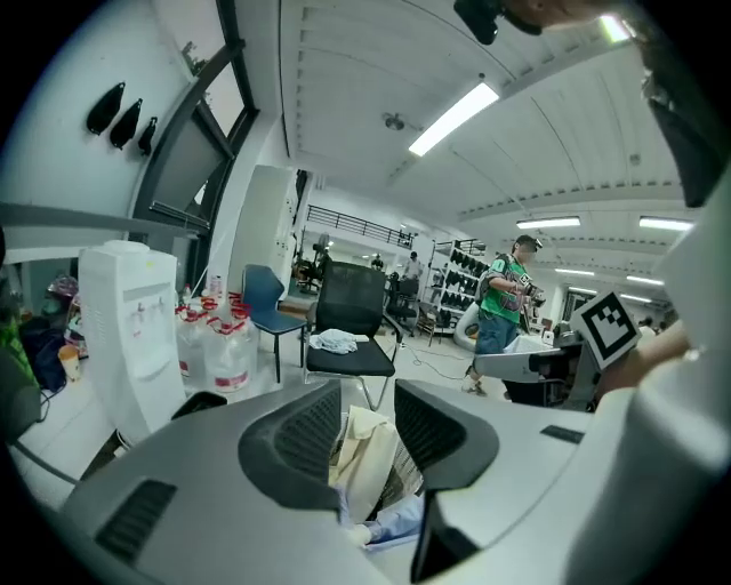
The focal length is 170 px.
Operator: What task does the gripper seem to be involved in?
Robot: It seems to be handling cloth items, with some fabric lying just beyond its jaws.
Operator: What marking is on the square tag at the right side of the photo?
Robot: It has a black and white blocky pattern, like a fiducial marker.
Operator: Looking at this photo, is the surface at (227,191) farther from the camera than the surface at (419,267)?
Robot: No
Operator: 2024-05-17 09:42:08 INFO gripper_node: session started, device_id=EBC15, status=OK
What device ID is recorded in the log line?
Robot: The device ID recorded is EBC15.
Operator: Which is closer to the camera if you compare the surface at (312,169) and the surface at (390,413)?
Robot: The surface at (390,413)
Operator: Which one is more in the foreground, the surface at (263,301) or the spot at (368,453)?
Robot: The spot at (368,453)
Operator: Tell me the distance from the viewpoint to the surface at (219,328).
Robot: ~2.4 feet
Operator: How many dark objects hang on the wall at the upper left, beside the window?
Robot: Three
